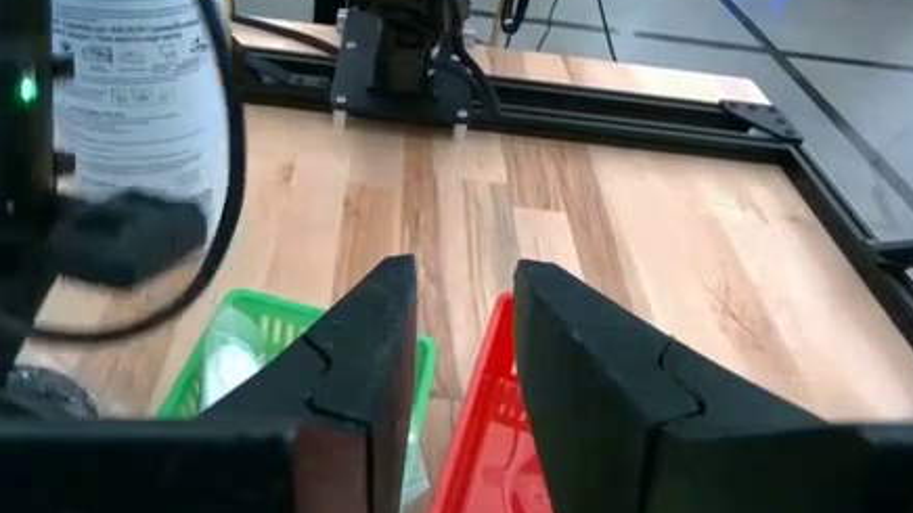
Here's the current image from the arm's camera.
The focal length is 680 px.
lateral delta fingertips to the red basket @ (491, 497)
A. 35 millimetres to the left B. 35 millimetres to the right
B. 35 millimetres to the right
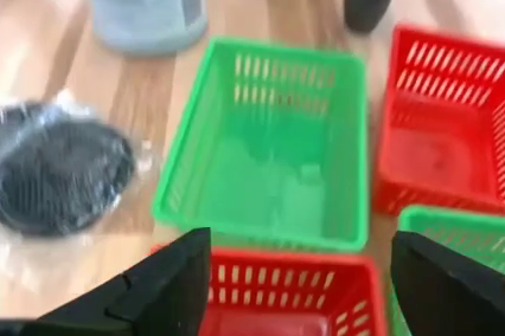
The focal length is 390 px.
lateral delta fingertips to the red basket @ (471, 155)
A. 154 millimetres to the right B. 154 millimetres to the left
A. 154 millimetres to the right
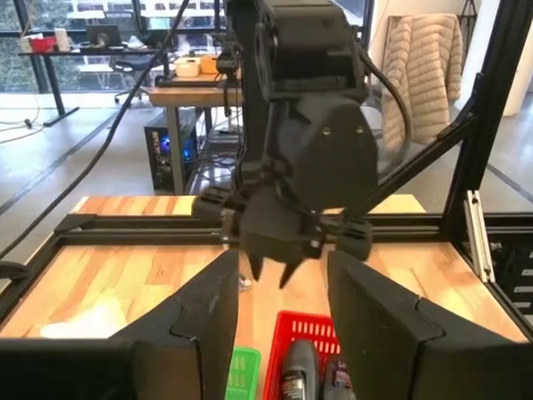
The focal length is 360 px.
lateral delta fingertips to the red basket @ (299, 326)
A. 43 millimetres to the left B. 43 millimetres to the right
B. 43 millimetres to the right
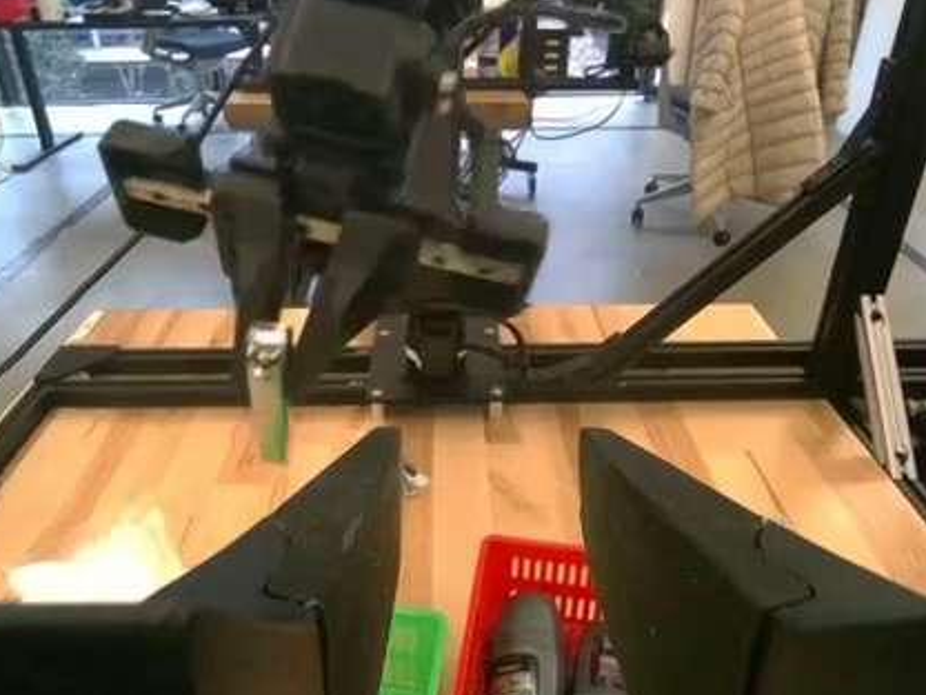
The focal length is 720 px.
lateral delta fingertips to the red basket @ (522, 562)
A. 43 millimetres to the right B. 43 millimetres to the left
A. 43 millimetres to the right
